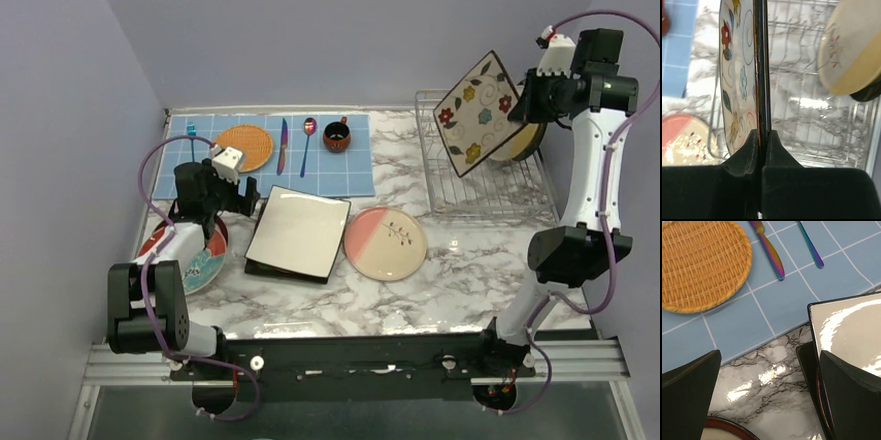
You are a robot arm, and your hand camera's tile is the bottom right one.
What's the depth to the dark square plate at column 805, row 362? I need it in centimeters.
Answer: about 23.0 cm
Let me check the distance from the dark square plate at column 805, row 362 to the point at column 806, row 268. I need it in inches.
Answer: about 5.9 in
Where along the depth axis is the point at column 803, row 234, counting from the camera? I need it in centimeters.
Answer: about 30.0 cm
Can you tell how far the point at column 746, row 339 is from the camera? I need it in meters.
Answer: about 0.257 m
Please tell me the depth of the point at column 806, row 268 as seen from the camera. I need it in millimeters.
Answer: about 283 mm
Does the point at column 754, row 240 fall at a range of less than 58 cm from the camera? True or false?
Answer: true
